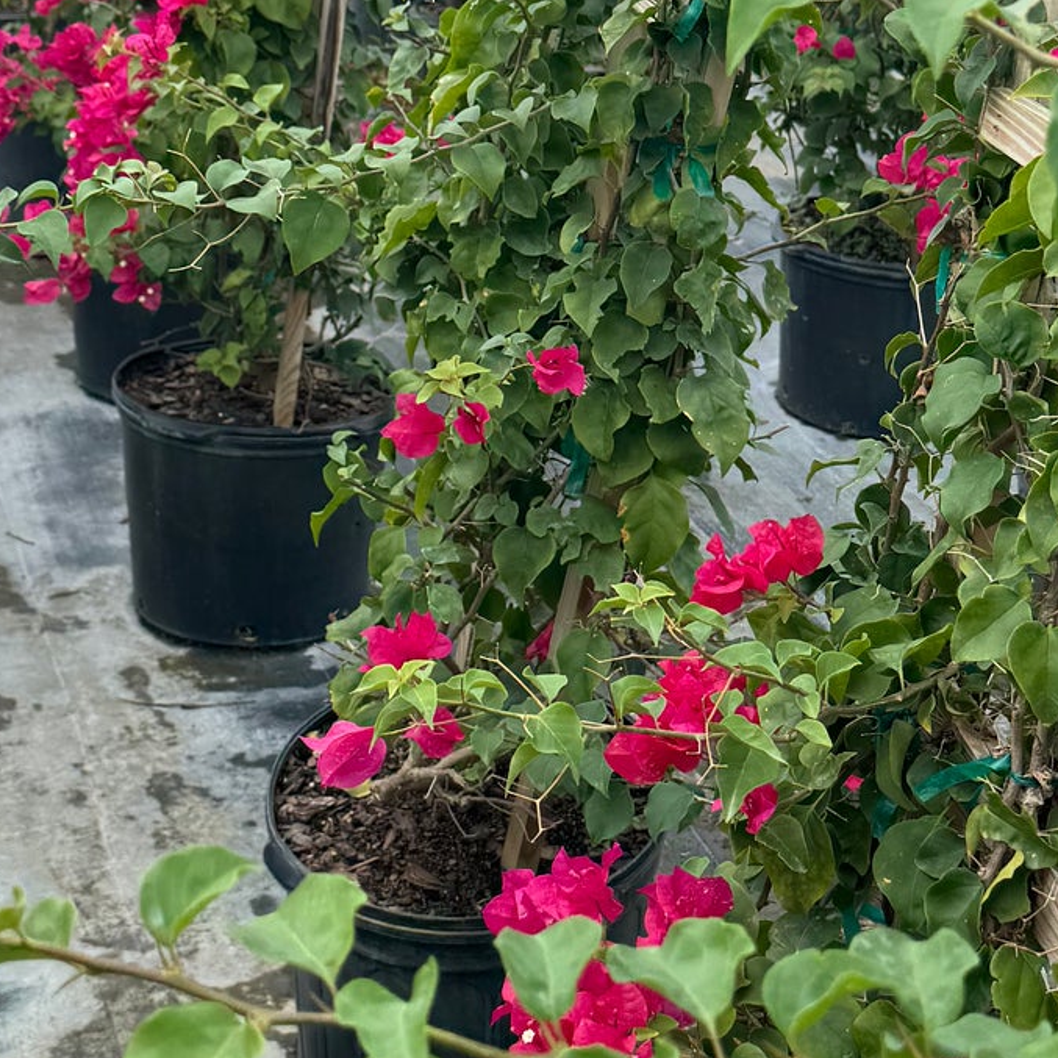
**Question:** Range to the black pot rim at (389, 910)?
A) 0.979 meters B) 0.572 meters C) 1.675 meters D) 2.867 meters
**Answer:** C

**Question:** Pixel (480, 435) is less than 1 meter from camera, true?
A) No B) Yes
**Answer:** A

